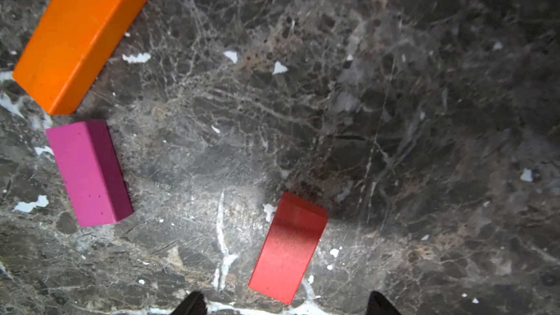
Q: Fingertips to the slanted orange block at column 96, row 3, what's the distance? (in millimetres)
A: 167
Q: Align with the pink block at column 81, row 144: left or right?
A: left
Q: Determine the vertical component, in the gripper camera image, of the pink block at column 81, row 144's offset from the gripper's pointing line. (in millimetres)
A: up by 45
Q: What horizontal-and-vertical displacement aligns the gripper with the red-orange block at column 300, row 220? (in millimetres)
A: right by 9 / up by 10
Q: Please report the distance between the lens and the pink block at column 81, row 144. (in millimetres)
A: 131
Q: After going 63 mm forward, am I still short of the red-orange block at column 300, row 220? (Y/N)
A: N
